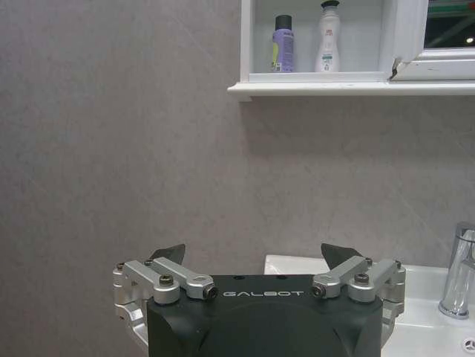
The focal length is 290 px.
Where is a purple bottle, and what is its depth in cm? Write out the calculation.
Location: (283, 39)
Endpoints: (273, 43), (293, 43)
Apparent size = 293 − 273 = 20 px
Real size ≈ 4.1 cm
Distance from the camera = focal length × real size ÷ apparent size = 290 × 4.1 ÷ 20 = 59.5 cm
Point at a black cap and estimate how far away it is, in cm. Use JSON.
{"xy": [284, 20], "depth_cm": 58.7}
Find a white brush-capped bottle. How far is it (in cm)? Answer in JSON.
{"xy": [327, 62], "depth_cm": 59.2}
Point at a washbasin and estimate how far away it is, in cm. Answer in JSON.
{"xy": [424, 332], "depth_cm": 56.5}
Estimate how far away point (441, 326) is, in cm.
56.7
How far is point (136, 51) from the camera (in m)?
0.714
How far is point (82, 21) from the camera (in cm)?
72.5
